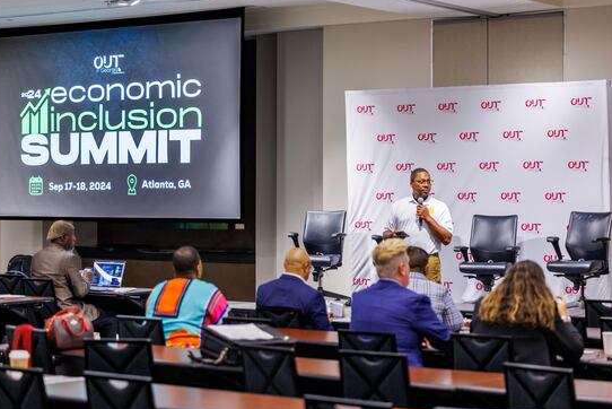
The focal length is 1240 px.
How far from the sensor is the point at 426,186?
10.6 meters

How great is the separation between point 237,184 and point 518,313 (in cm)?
789

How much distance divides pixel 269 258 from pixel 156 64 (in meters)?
2.59

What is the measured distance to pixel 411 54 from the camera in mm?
12940

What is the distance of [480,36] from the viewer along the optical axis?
1243 cm

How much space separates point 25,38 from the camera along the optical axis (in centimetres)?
1535

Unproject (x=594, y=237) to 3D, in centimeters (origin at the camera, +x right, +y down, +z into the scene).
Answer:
(261, 30, 1125)

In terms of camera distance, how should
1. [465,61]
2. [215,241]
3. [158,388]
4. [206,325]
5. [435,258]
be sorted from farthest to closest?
1. [215,241]
2. [465,61]
3. [435,258]
4. [206,325]
5. [158,388]

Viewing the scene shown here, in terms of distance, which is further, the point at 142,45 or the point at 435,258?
the point at 142,45

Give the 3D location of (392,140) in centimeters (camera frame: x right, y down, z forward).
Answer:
(88, -65, 1258)

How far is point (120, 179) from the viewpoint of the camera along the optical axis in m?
14.6

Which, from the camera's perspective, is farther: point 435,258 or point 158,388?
point 435,258

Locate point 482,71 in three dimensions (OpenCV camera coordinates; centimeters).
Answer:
(176, -132, 1239)

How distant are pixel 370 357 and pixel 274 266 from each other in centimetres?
897

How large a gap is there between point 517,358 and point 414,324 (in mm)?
606

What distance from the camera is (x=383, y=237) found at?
10876mm

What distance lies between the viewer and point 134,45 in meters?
14.5

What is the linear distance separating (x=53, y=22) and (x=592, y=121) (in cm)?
676

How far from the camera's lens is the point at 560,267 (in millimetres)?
11145

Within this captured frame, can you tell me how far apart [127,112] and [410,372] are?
9318 millimetres

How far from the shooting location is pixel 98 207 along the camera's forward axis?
48.5 feet

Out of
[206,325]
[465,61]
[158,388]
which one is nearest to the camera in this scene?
[158,388]

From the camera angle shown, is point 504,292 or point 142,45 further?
point 142,45
